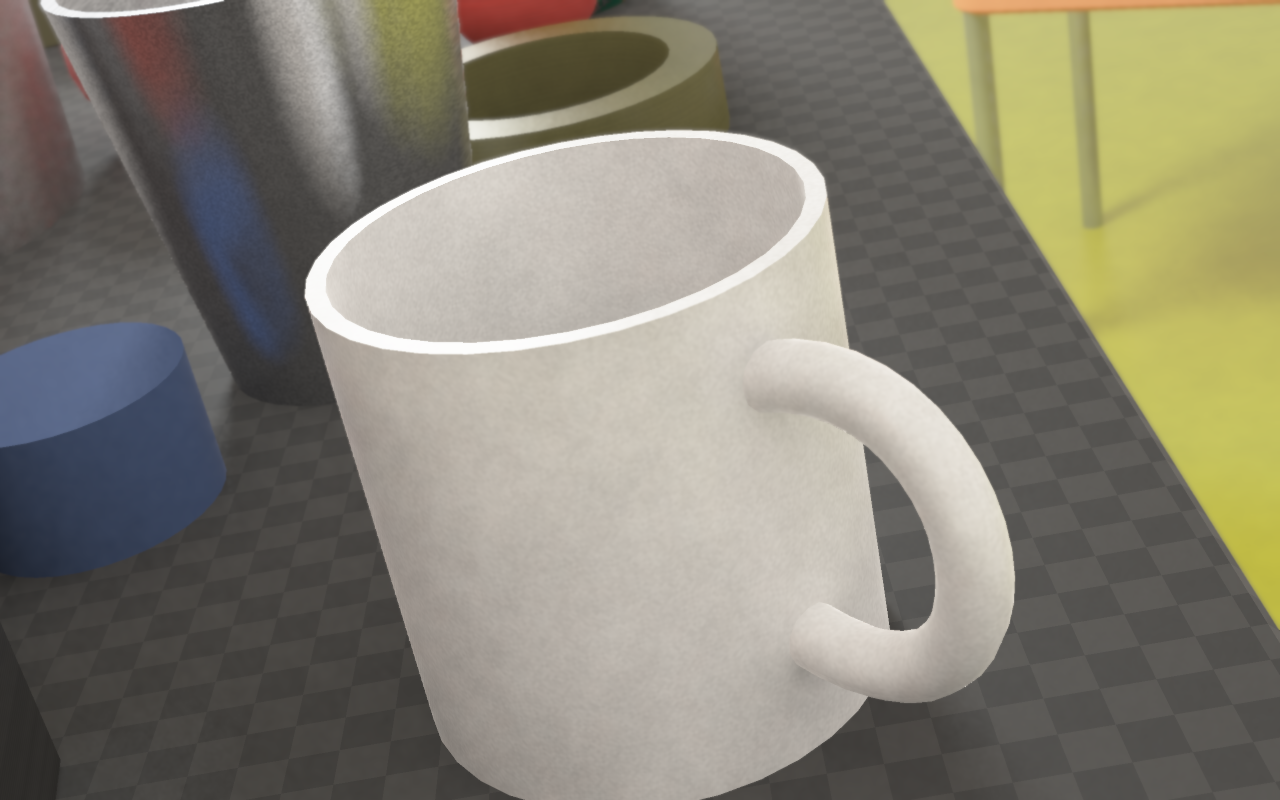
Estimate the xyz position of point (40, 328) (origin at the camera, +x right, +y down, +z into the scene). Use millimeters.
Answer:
(-164, -20, 473)

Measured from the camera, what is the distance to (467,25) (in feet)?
1.946

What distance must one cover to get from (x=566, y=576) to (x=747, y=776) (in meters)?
0.045

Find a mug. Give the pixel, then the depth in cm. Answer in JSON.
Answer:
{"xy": [642, 467], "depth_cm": 22.9}

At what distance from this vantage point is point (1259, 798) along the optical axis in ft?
0.770

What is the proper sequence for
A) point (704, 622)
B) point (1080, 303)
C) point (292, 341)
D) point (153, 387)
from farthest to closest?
1. point (1080, 303)
2. point (292, 341)
3. point (153, 387)
4. point (704, 622)

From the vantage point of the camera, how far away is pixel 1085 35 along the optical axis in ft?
7.381

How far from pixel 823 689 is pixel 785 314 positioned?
61mm

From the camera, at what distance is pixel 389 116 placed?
1.204 ft

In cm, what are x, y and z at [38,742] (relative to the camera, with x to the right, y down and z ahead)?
(-9.8, 5.6, 28.2)

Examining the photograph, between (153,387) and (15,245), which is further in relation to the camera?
(15,245)

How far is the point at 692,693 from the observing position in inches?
9.71

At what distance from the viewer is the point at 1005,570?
0.217 meters

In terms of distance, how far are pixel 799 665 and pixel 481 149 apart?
0.252m

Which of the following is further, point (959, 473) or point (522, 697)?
point (522, 697)

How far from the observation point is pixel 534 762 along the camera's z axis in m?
0.257

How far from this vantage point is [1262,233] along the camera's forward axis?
2267 millimetres

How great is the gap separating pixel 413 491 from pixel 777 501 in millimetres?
51
